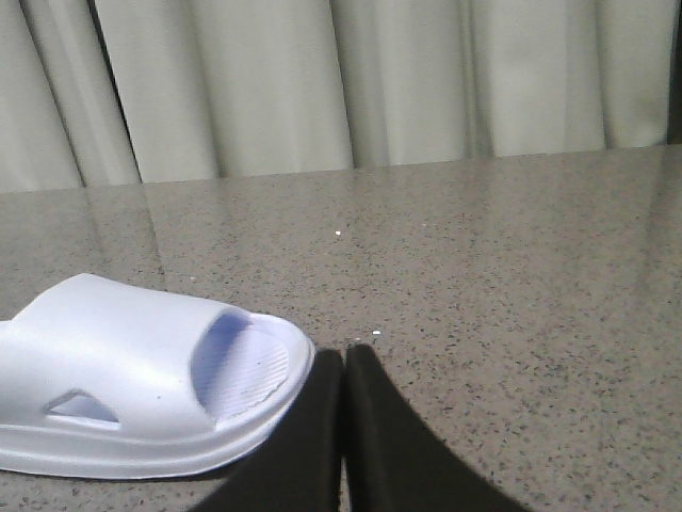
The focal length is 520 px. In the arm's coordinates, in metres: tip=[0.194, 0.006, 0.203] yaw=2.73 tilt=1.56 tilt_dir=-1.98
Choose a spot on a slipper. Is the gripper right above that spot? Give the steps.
Slipper: at (129, 381)
Spot straight below the gripper: below the image
Error right in the image ≈ -0.091 m
Error up in the image ≈ 0.079 m
Image right, in the arm's axes = (cos(yaw), sin(yaw)) = (cos(2.73), sin(2.73)) = (-0.916, 0.400)
Image up, in the arm's axes = (-sin(yaw), cos(yaw)) = (-0.400, -0.916)
Move = error right × image right + error up × image up = -0.091 × (-0.916, 0.400) + 0.079 × (-0.400, -0.916) = (0.052, -0.109) m
New position = tip + move = (0.194, 0.006) + (0.052, -0.109) = (0.246, -0.103) m
Length of the move = √(0.052² + (-0.109)²) = 0.121 m
Lined up (within 0.02 m)? 0.121 ≥ 0.02, so no
